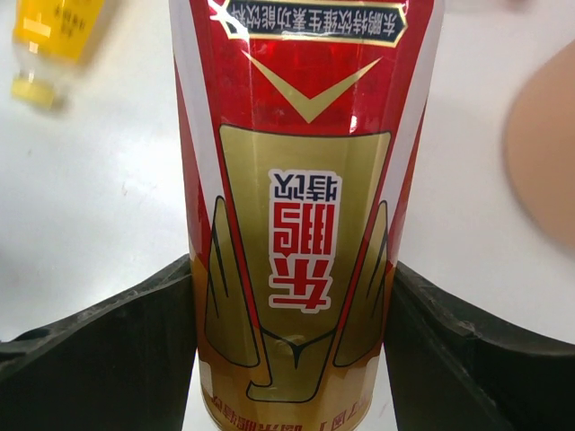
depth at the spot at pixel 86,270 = 34.7 cm.
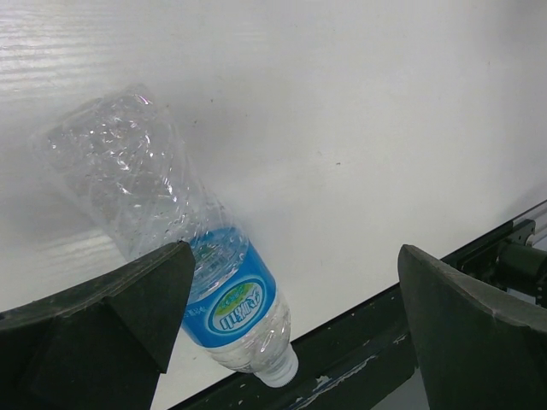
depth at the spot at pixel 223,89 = 24.4 cm.
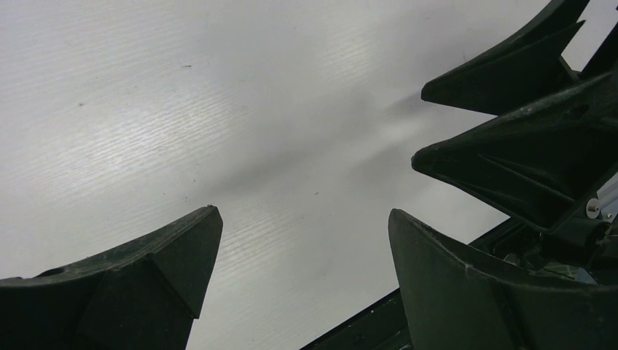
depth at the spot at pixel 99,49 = 26.0 cm.
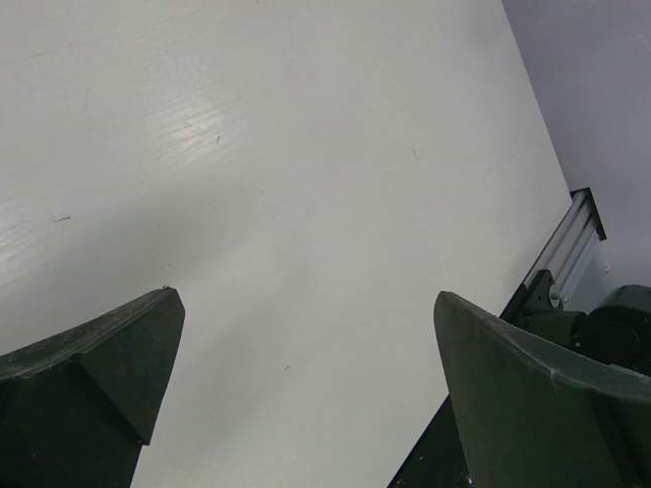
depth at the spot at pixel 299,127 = 34.2 cm.
